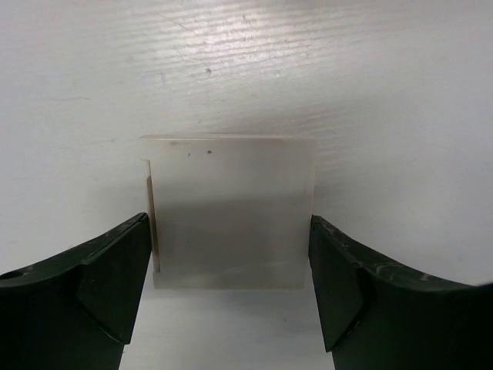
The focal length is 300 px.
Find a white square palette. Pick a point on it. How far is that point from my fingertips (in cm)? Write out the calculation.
Where the fingertips would meet: pixel (229, 222), depth ≈ 14.9 cm
White square palette: pixel (231, 173), depth ≈ 13.6 cm
Forward = object depth − fingertip depth = 13.6 − 14.9 = -1.3 cm
Right of the fingertips ≈ 0.1 cm
Down from the fingertips ≈ -2.3 cm
Distance = √(forward² + right² + down²) = √((-1.3)² + 0.1² + (-2.3)²) = 2.6 cm
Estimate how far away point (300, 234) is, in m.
0.146
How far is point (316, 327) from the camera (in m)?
0.199
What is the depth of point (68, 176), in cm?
17.3
